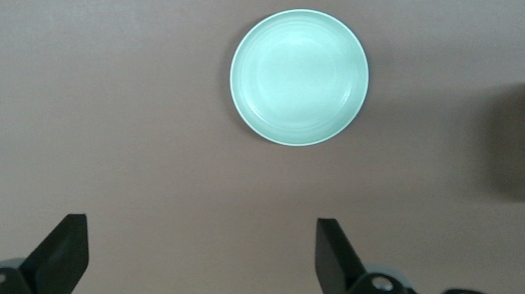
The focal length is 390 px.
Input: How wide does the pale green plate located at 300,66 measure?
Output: Looks like 18.3cm.
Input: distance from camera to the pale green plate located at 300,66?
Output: About 53.3cm.
